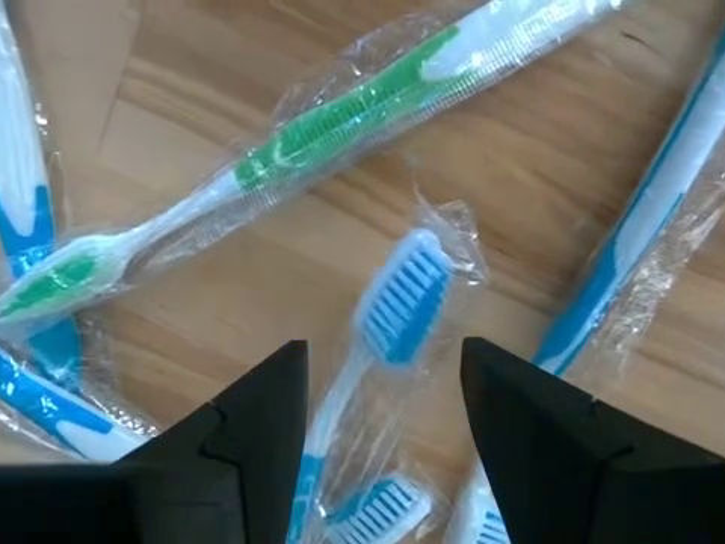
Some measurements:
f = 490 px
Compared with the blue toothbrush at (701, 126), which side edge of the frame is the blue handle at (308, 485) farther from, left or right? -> right
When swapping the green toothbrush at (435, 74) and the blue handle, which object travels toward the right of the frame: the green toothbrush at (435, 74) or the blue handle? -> the blue handle
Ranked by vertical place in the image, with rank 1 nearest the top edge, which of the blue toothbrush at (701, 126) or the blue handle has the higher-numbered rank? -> the blue handle
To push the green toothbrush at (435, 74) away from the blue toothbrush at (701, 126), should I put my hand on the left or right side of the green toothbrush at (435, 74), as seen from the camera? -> right
